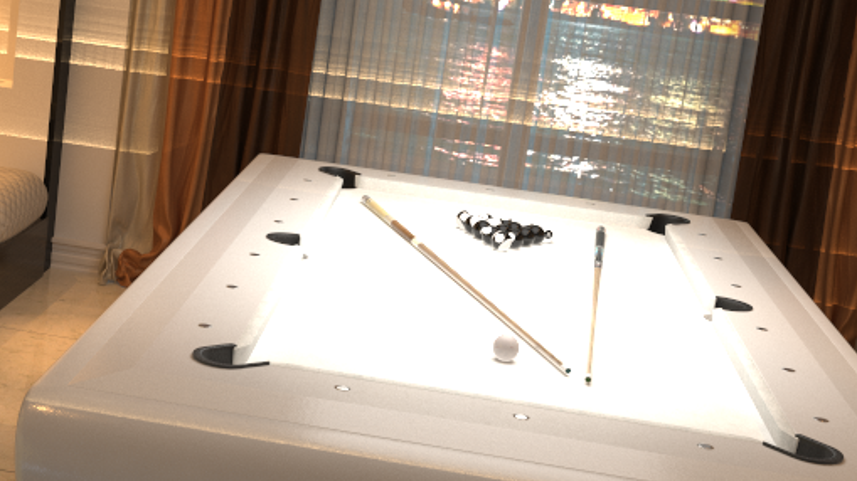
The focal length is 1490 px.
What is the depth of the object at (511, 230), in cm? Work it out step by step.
Edge pixels: (457, 219), (552, 237)
Real size ~ 27.8 cm
Size in the image = sqrt((552 - 457)**2 + (237 - 219)**2) = 97 px
Depth = focal length * real size / size in the image = 1490 * 27.8 / 97 = 427.0 cm
